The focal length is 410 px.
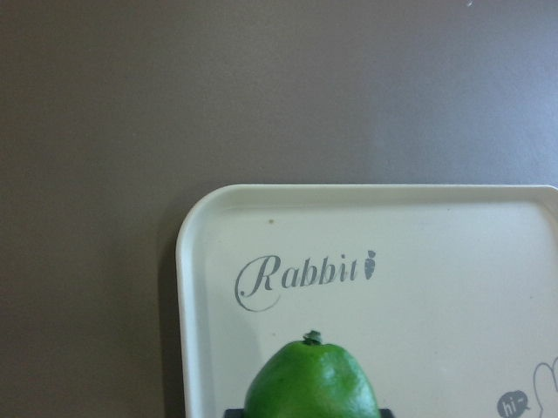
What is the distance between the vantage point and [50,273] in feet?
0.564

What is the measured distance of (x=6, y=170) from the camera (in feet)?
0.573

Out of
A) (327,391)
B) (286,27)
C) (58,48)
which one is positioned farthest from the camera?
(286,27)

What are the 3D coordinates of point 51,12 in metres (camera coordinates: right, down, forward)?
(-0.113, -0.098, 0.199)

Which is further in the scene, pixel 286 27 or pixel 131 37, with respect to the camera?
pixel 286 27

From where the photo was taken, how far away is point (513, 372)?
259 millimetres

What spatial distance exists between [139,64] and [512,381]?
29.2cm

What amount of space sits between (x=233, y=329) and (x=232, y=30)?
170 millimetres

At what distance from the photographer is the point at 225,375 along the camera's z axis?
0.619 feet

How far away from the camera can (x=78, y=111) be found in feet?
0.632

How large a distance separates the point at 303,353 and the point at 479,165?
225 millimetres

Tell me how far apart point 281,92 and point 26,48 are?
0.430 ft

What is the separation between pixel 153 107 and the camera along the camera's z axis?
20.8 cm

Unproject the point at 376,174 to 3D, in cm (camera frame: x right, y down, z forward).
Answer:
(6.1, -2.3, 25.5)

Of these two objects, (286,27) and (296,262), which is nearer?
(296,262)

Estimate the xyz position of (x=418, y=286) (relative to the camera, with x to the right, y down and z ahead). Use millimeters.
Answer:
(85, 46, 246)

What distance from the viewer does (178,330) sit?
0.186 m

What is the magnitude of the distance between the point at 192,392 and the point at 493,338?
0.194 metres

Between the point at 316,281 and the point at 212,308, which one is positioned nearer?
the point at 212,308

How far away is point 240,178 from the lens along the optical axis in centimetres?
21.8

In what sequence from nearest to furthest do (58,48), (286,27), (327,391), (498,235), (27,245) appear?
(327,391)
(27,245)
(58,48)
(286,27)
(498,235)

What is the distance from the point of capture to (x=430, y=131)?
0.284 m
